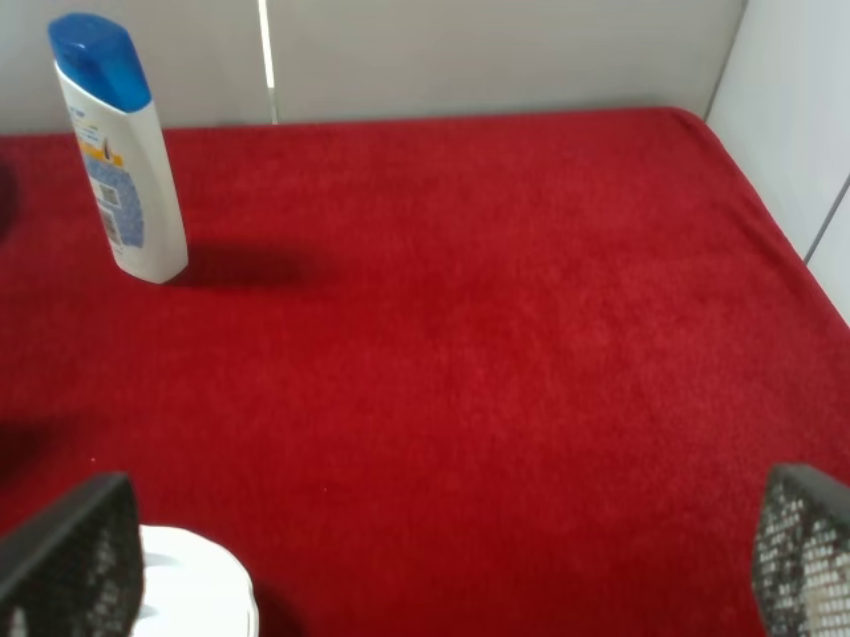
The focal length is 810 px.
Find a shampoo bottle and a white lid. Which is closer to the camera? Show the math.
Shampoo bottle: pixel (118, 151), depth ≈ 44.4 cm
White lid: pixel (186, 591), depth ≈ 35.5 cm
Compare the depths: 35.5 < 44.4
Closer: white lid
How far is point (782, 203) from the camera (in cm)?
61.6
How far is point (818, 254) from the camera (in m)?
0.578
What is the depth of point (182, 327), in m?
0.497
